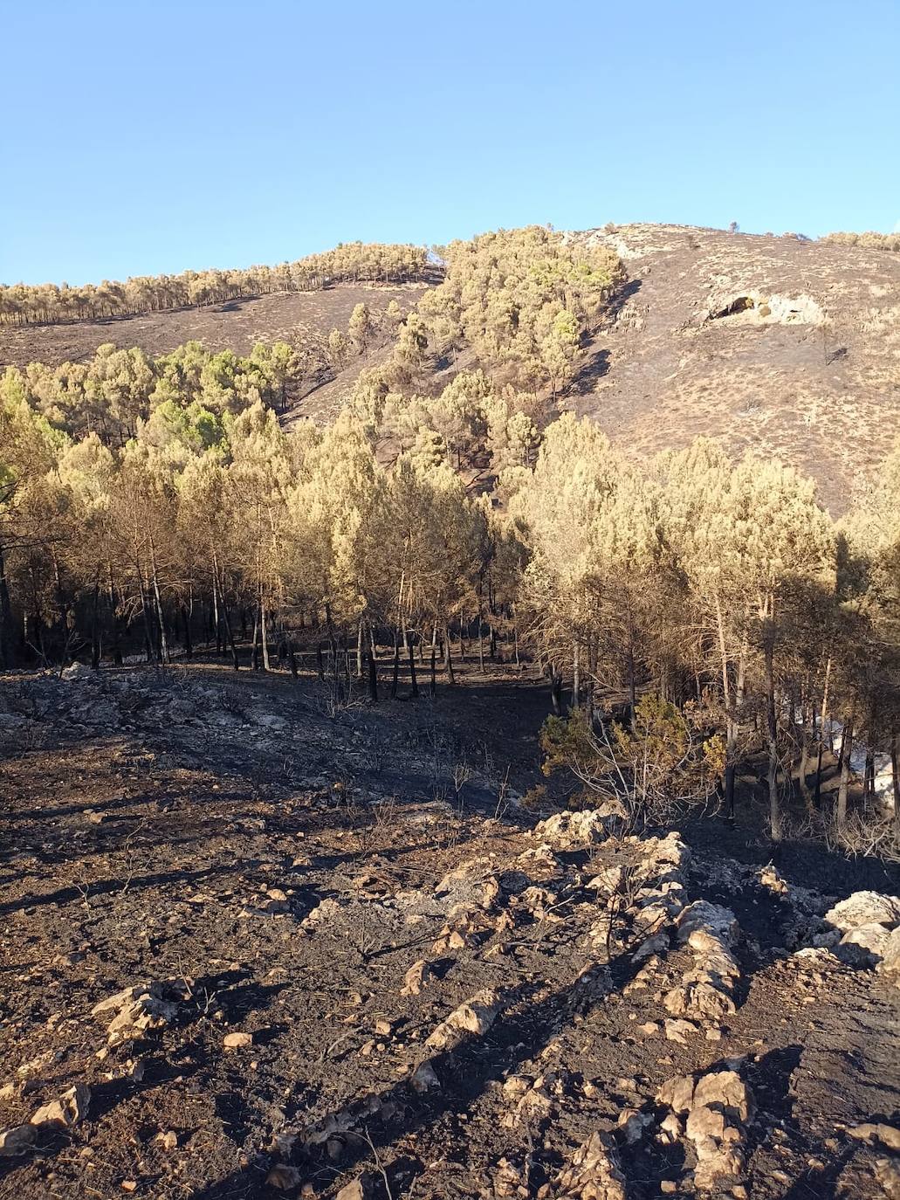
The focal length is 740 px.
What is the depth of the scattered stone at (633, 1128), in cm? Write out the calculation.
Edge pixels: (631, 1108), (631, 1145)
Actual size: about 26.1 cm
Apparent size = 1145 - 1108 = 37 px
Depth = focal length * actual size / apparent size = 740 * 26.1 / 37 = 522.0 cm
